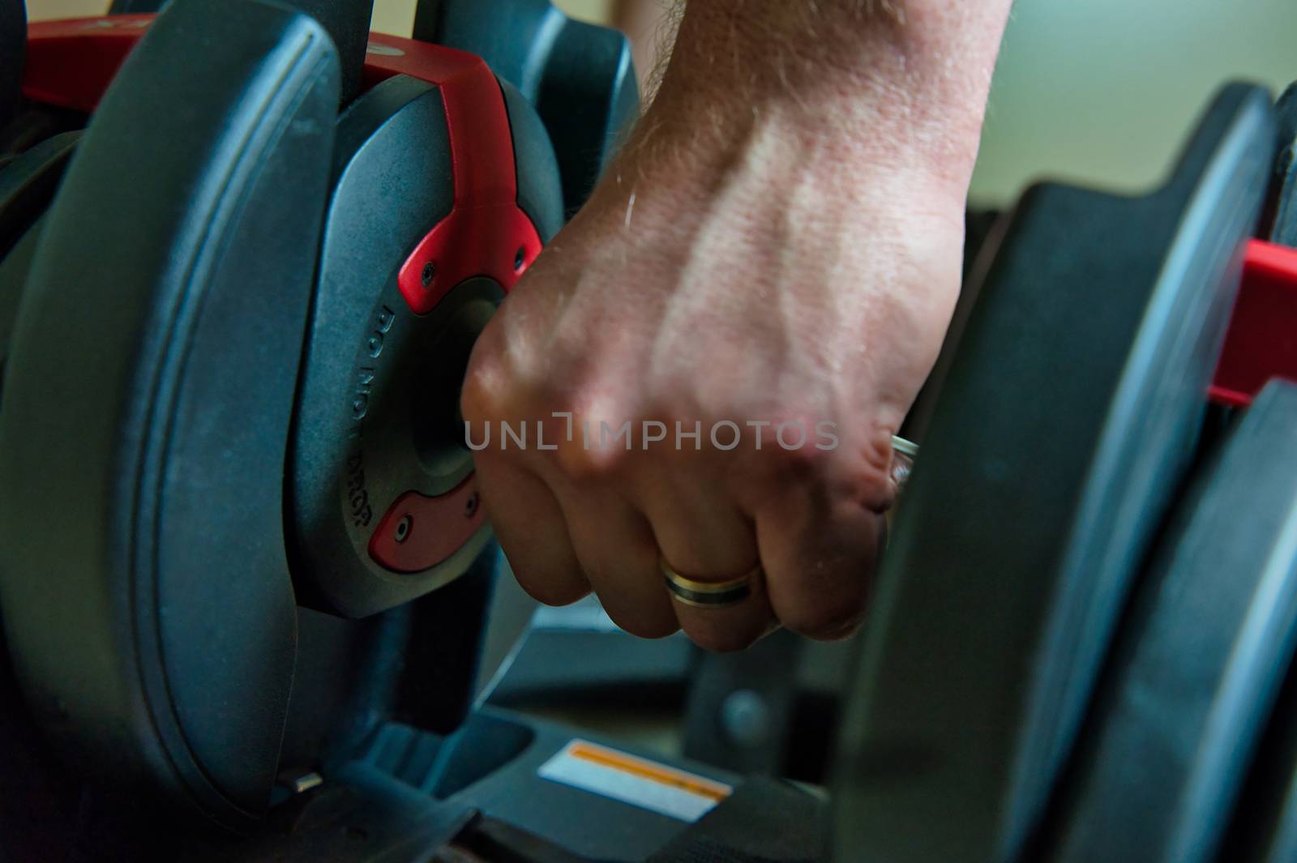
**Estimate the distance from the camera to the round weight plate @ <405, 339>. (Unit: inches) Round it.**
15 inches.

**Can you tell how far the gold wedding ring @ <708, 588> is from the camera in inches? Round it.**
14 inches.

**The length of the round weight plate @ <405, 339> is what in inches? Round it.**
5 inches.

